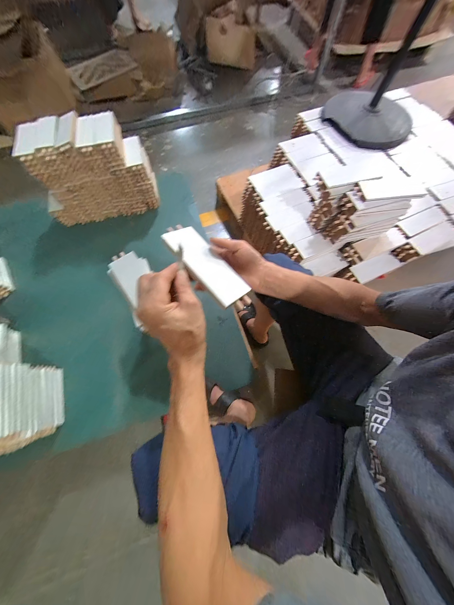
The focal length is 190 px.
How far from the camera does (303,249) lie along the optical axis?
0.611 m

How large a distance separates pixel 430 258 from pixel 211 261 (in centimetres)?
95.5

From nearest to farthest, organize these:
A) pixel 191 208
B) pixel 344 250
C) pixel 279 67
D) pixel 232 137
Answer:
pixel 344 250 < pixel 191 208 < pixel 232 137 < pixel 279 67

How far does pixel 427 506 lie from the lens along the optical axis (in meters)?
0.157

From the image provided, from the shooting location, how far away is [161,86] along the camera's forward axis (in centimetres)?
152.3

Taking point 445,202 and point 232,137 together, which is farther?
point 232,137

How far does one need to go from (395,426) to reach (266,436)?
19.5cm

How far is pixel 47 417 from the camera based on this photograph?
581 mm

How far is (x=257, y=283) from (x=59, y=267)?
103.1 centimetres

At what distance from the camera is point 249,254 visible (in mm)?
352

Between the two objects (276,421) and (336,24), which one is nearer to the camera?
(276,421)

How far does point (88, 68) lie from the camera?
145.6cm

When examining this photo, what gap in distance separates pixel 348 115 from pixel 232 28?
1561mm

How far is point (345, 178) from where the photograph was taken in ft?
2.793

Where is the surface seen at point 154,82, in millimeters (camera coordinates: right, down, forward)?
(-590, -1780, 1542)

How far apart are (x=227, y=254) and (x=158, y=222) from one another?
78.9cm

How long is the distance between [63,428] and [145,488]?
27.84 inches

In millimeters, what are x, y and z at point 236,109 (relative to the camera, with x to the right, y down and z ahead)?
(74, -1435, 1421)

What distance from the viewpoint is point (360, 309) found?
1.205 feet

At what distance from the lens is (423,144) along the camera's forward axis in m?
0.846

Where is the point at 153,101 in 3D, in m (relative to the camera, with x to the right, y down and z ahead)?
(-0.634, -1.733, 1.642)

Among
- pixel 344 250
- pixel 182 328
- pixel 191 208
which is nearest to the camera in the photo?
pixel 182 328

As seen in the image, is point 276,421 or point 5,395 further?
point 5,395
